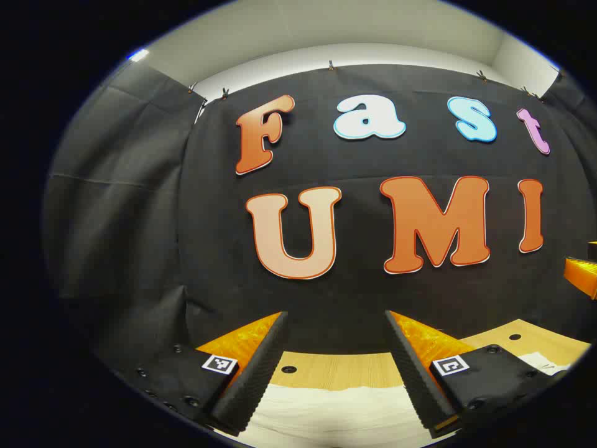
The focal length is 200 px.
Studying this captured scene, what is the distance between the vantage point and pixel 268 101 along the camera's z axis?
2.278 feet

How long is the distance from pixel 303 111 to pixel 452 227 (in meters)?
0.67

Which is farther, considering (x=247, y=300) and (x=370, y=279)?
(x=247, y=300)

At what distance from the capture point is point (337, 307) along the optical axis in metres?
0.57

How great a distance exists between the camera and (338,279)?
56.2 cm

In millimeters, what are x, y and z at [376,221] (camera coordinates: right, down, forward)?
(216, -7, 521)

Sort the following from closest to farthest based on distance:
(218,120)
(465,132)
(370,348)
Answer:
(465,132)
(370,348)
(218,120)

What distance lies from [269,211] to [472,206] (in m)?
0.63

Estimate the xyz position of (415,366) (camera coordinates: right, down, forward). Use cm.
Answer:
(5.0, 7.8, 5.8)

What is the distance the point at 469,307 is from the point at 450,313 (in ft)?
0.23

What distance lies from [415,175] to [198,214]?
73.3 cm

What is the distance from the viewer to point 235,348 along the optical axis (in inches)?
3.56

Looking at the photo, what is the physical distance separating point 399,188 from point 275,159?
410 mm

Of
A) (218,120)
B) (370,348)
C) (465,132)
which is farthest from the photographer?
(218,120)

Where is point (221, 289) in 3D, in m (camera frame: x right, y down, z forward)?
(-0.288, 0.262, 0.650)

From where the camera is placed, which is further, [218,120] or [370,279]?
[218,120]

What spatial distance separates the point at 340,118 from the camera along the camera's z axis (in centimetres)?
58.2

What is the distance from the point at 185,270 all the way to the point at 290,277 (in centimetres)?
41.2

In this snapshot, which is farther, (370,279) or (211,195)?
(211,195)

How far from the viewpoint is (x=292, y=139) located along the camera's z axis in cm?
62.8

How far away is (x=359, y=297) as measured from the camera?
1.788 feet

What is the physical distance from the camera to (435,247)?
45.3 cm

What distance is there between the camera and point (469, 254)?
41.0cm
